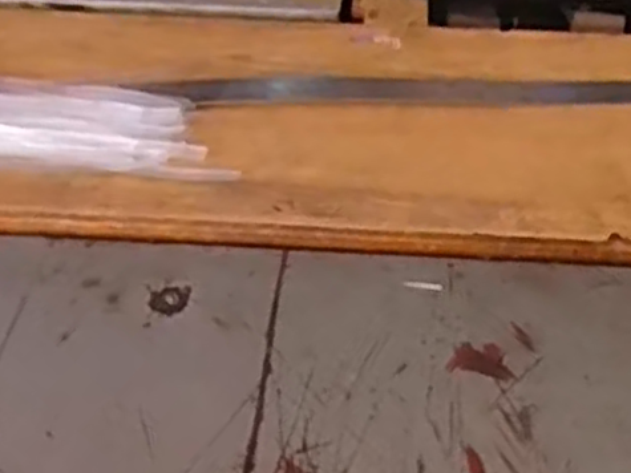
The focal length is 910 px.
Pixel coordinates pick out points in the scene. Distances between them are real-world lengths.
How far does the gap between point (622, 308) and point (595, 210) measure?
0.064 m

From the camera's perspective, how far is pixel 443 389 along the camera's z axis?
0.440 metres

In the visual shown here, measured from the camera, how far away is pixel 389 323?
0.469 meters

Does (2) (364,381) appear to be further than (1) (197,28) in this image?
No

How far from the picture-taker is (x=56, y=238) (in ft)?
1.722

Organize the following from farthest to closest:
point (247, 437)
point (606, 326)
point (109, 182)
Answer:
1. point (109, 182)
2. point (606, 326)
3. point (247, 437)

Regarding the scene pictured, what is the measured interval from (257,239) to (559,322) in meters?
0.173

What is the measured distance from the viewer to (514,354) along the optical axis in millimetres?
454

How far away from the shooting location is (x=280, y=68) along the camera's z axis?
2.046 ft

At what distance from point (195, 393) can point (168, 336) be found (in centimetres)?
4.3

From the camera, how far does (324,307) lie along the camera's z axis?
480mm

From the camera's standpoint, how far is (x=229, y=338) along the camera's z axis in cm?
46.5

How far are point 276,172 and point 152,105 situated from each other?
0.096 metres

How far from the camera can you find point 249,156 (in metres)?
0.550

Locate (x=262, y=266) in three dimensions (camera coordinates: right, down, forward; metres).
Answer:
(-0.029, 0.017, 0.505)

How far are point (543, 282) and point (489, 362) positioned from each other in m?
0.068

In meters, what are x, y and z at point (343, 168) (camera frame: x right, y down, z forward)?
(0.017, -0.041, 0.547)

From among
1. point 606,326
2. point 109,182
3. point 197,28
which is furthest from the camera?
point 197,28

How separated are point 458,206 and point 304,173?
0.311 ft

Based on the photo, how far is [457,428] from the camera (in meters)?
0.423

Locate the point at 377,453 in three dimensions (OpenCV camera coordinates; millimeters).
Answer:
(29, 100, 414)

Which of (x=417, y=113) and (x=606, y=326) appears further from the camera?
(x=417, y=113)
